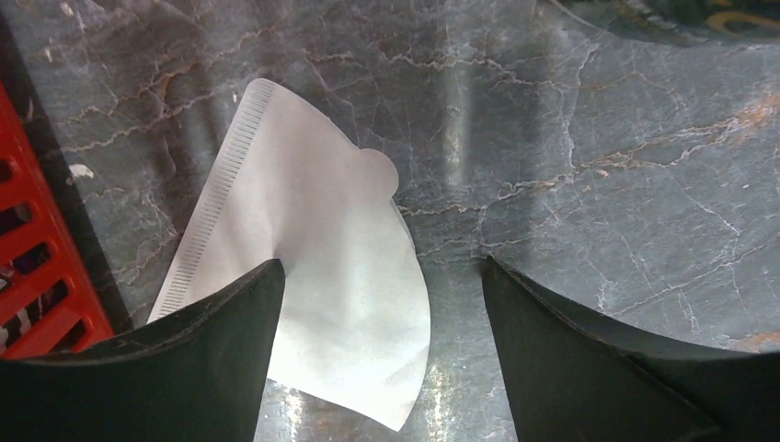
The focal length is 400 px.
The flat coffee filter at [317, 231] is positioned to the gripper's left.
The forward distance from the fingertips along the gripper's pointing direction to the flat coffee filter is 0.9 centimetres.
